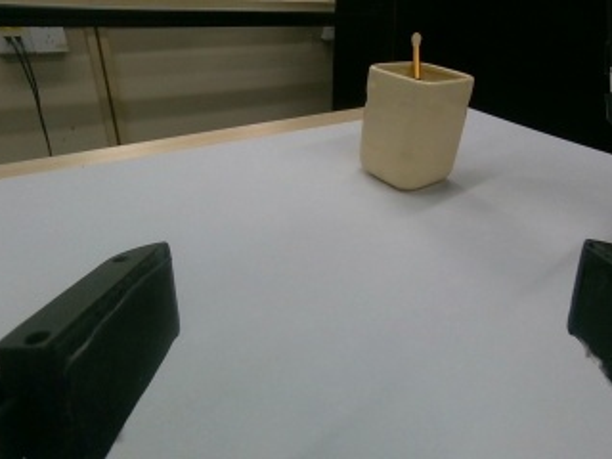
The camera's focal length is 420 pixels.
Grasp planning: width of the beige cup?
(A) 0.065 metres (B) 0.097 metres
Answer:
B
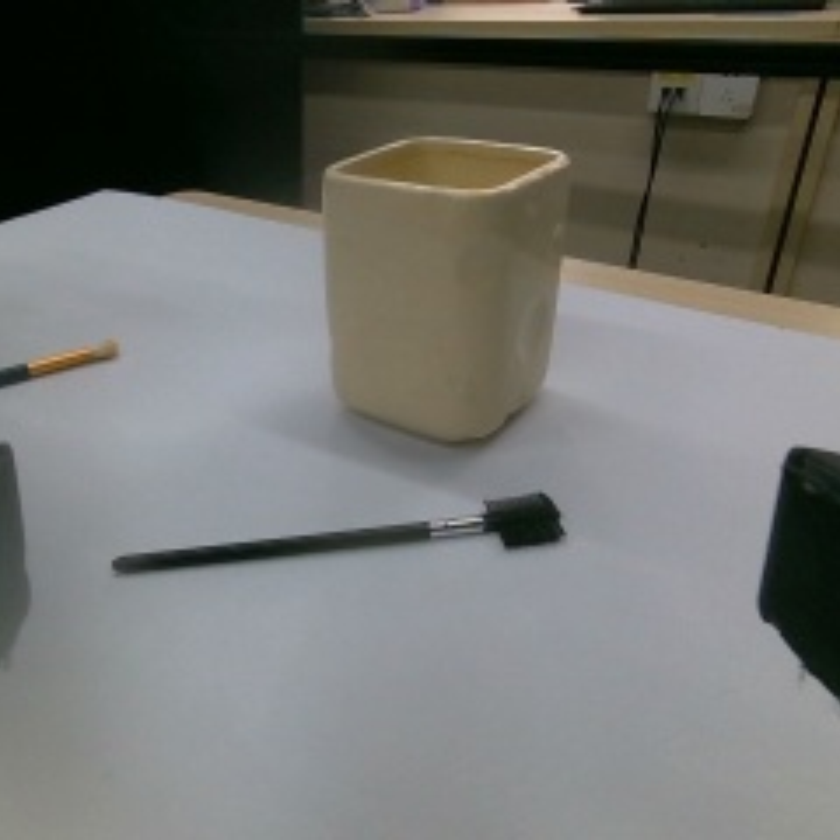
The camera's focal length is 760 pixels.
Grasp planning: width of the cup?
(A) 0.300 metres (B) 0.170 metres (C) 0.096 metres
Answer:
C
